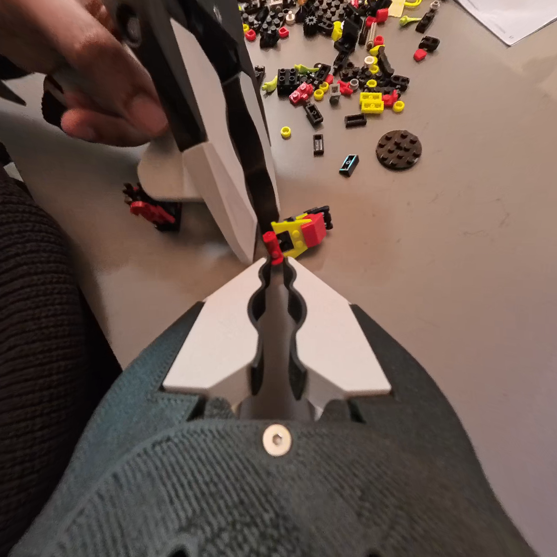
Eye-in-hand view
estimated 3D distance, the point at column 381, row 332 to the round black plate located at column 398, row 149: 15.6cm
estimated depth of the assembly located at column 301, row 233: 14.6cm
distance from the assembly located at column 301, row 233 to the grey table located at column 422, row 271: 8.5cm
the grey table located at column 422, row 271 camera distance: 15.5cm
